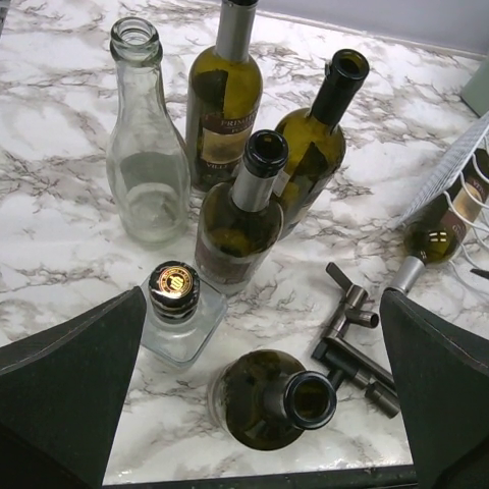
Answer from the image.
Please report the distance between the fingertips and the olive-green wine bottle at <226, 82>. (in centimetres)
Something like 28.8 cm.
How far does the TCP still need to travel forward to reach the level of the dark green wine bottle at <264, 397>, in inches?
It's 0.4 in.
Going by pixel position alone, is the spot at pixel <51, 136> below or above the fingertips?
The spot at pixel <51, 136> appears above the fingertips in the frame.
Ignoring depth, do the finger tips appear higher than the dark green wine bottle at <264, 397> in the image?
Yes.
